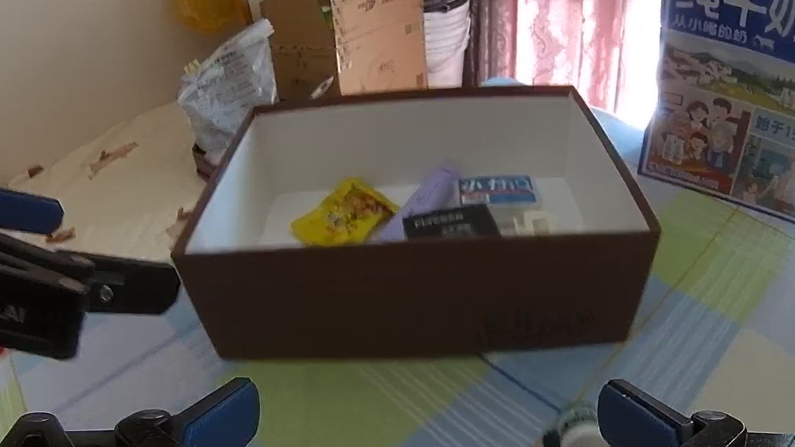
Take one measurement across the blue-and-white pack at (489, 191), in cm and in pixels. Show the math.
Real size: about 7.8 cm
Opposite edges: (460, 192), (536, 190)
Apparent size = sqrt((536 - 460)^2 + (192 - 190)^2) = 76 px
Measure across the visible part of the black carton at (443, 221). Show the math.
Real size: about 8.3 cm
Opposite edges: (403, 225), (494, 218)
Apparent size = sqrt((494 - 403)^2 + (225 - 218)^2) = 91 px
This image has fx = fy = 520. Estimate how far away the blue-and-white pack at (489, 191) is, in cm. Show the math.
Depth = focal length * real size / apparent size = 520 * 7.8 / 76 = 53.4 cm
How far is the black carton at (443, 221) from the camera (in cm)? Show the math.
Depth = focal length * real size / apparent size = 520 * 8.3 / 91 = 47.4 cm
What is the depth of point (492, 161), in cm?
56.5
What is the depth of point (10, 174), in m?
1.281
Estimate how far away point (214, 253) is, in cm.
32.8
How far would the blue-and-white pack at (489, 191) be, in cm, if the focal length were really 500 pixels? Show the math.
Depth = focal length * real size / apparent size = 500 * 7.8 / 76 = 51.3 cm
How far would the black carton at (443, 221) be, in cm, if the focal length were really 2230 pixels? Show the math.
Depth = focal length * real size / apparent size = 2230 * 8.3 / 91 = 203.4 cm
